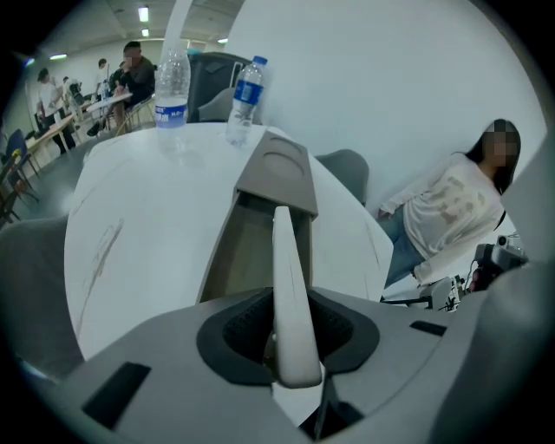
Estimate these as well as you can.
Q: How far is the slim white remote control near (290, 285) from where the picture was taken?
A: 0.096 m, roughly.
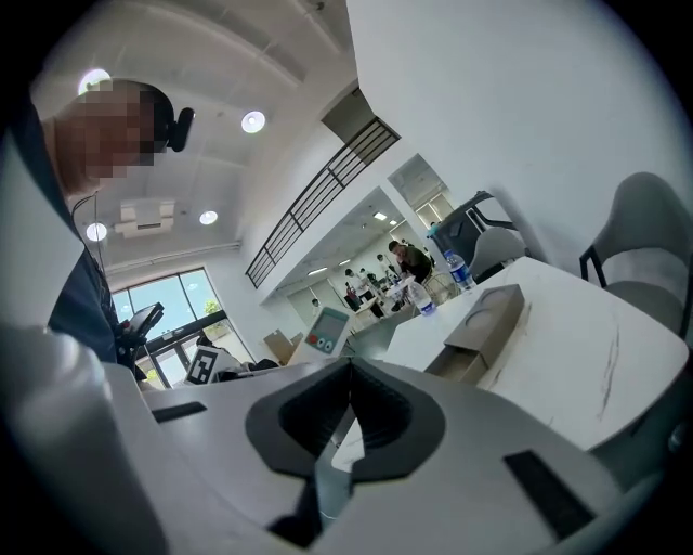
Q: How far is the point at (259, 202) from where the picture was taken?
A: 4.225 m, roughly.
